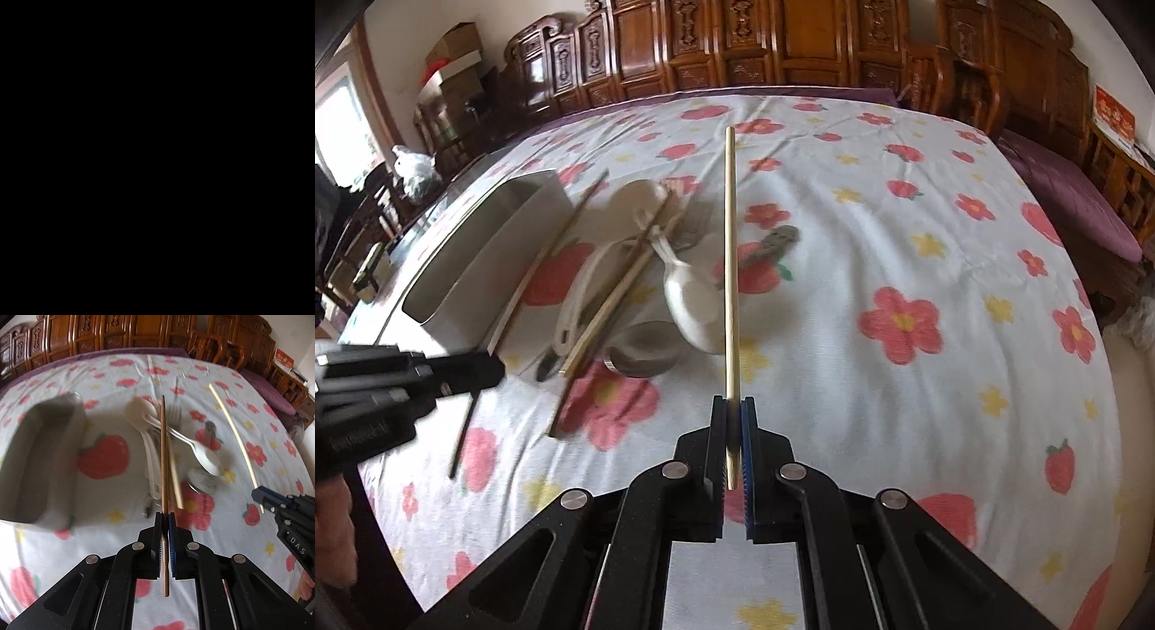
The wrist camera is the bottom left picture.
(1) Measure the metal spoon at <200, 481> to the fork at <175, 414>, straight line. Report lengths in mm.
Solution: 141 millimetres
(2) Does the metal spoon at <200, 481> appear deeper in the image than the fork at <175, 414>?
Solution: no
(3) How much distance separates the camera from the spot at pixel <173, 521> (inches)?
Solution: 4.1 inches
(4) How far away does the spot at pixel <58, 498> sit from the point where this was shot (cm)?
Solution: 12.7 centimetres
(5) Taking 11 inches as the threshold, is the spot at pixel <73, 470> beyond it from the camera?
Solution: no
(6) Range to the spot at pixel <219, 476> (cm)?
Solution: 20.7 centimetres
